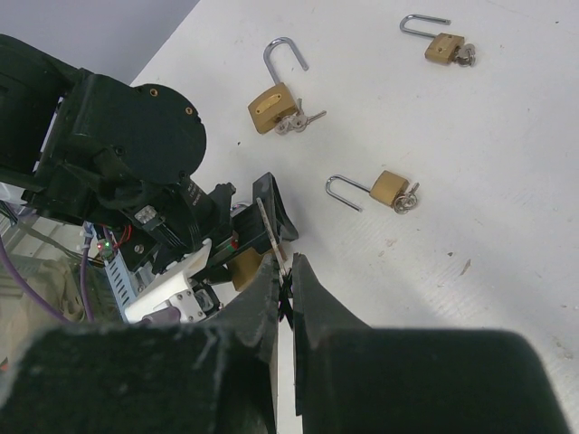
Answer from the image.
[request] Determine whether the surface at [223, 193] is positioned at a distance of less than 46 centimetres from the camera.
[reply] Yes
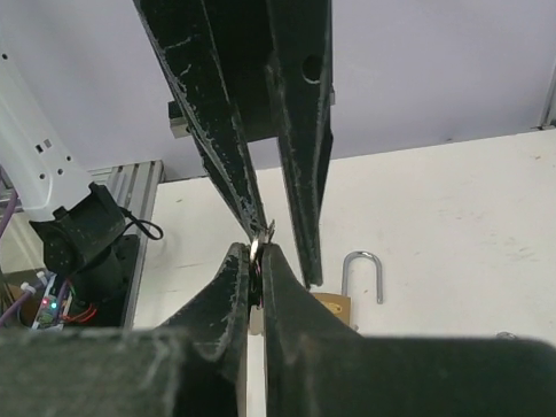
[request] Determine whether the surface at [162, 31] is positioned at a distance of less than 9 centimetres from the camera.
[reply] No
